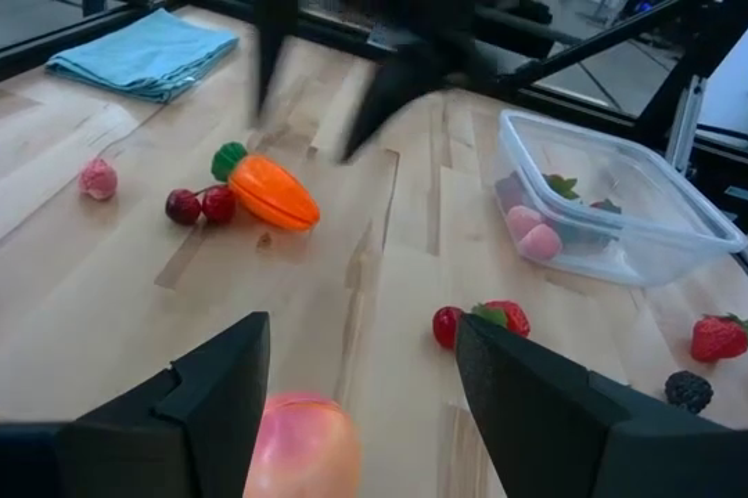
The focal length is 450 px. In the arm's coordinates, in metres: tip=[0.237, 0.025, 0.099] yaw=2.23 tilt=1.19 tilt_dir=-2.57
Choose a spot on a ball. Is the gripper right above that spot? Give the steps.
Ball: at (302, 443)
Going straight down, the gripper lands at: (294, 489)
Gap right in the picture: about 0.001 m
Gap up in the picture: about 0.017 m
Picture right, in the arm's axes = (cos(yaw), sin(yaw)) = (cos(2.23), sin(2.23)) = (-0.612, 0.790)
Picture up, in the arm's axes = (-sin(yaw), cos(yaw)) = (-0.790, -0.612)
Move = gap right * picture right + gap up * picture up = 0.001 * (-0.612, 0.790) + 0.017 * (-0.790, -0.612) = (-0.014, -0.010) m
New position = tip + move = (0.237, 0.025) + (-0.014, -0.010) = (0.223, 0.015) m
Distance to move = sqrt((-0.014)^2 + (-0.010)^2) = 0.017 m
Lined up (within 0.02 m)? 0.017 < 0.02, so yes
